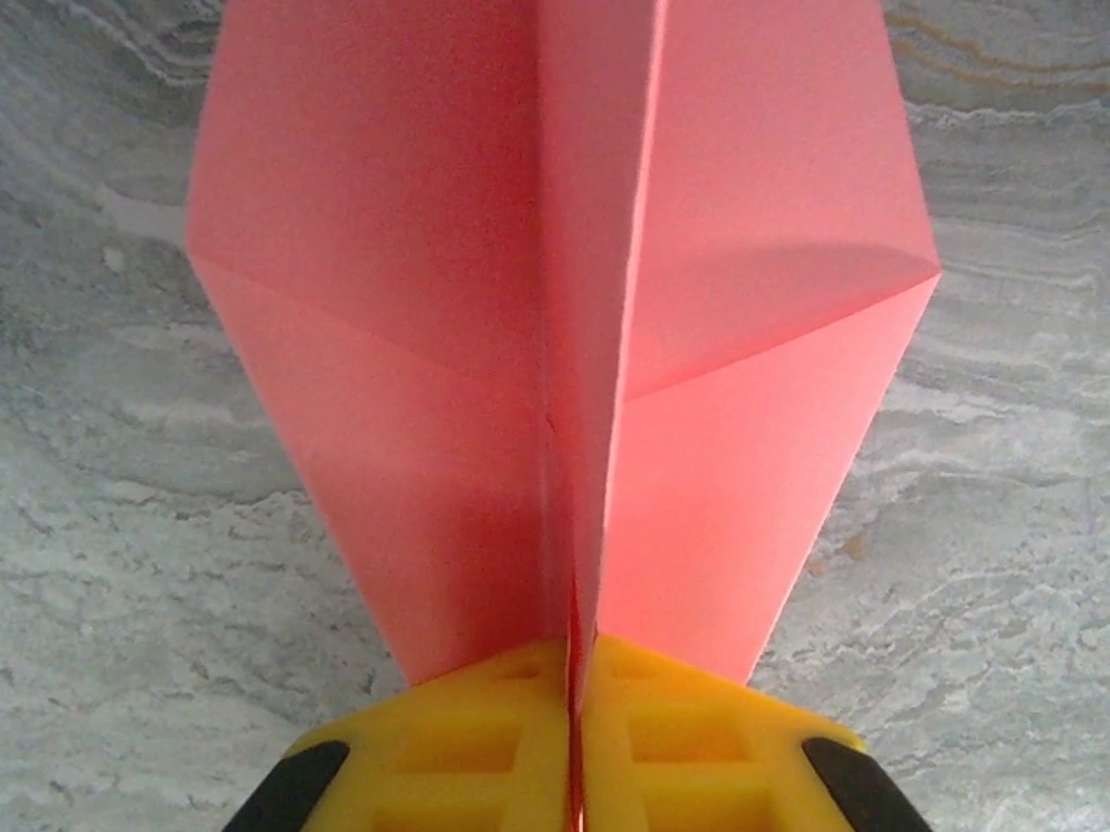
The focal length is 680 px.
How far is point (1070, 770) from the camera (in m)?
0.13
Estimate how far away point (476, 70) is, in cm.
8.5
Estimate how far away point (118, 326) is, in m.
0.09
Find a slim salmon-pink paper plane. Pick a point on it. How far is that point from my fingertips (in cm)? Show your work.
Where the fingertips would meet: at (573, 672), depth ≈ 9.3 cm
Slim salmon-pink paper plane: at (568, 276), depth ≈ 8.6 cm
Ahead = object depth - fingertip depth = 8.6 - 9.3 = -0.7 cm
Right of the fingertips ≈ -0.1 cm
Down from the fingertips ≈ -5.3 cm
Total distance = √(ahead² + right² + down²) = √((-0.7)² + (-0.1)² + (-5.3)²) = 5.3 cm
